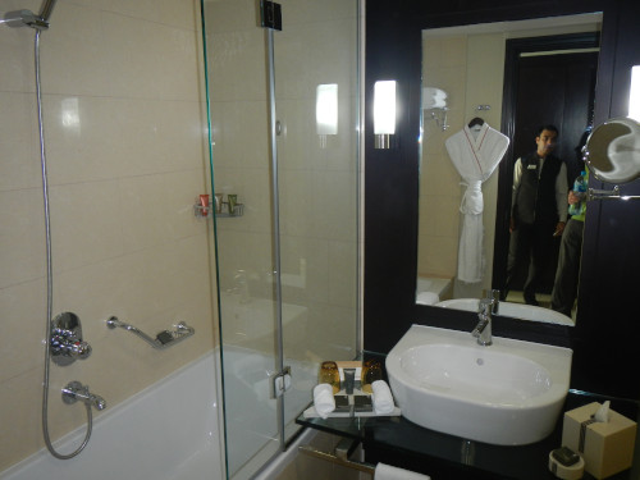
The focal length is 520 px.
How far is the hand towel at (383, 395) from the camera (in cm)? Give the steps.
Edges: (379, 379), (385, 415)
Real span ≈ 12.2 cm
Span in the image = √((385 - 379)² + (415 - 379)²) = 36 px
Depth = focal length × real span / span in the image = 520 × 12.2 / 36 = 176.2 cm
